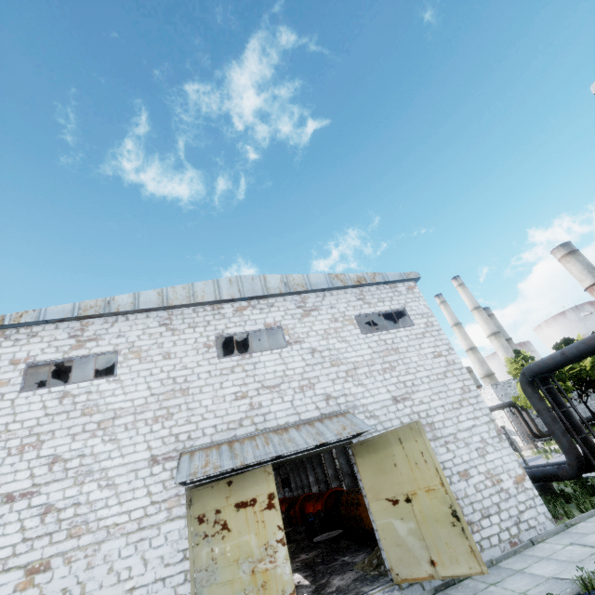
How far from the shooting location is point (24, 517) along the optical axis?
8227 mm

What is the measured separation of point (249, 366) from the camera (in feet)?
38.7

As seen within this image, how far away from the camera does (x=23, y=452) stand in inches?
355

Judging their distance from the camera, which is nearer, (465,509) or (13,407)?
(13,407)

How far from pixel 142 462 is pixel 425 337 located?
12402mm

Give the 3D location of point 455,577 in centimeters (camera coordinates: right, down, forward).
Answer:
(424, 754, 801)

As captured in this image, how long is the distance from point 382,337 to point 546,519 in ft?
27.6

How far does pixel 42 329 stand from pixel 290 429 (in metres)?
9.99

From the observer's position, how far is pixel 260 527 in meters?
8.16

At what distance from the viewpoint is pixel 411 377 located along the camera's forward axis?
42.0 ft

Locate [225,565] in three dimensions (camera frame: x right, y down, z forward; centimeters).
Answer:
(-195, 724, 803)

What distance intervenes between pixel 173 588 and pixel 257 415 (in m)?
4.90

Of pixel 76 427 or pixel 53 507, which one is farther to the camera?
pixel 76 427

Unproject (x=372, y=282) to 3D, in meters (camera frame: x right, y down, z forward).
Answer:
(3.82, -0.78, 15.17)

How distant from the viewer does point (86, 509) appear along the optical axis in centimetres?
855

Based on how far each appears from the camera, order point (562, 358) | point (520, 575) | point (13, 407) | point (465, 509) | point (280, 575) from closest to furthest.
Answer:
point (280, 575) < point (520, 575) < point (13, 407) < point (465, 509) < point (562, 358)

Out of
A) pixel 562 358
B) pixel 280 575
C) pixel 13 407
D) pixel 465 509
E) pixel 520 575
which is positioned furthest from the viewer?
pixel 562 358

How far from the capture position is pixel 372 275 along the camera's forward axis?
1544 cm

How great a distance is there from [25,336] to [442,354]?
16980mm

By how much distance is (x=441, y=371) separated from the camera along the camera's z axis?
13258 mm

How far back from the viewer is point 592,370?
32594mm

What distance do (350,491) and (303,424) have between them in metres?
10.2

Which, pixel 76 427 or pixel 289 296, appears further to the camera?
pixel 289 296
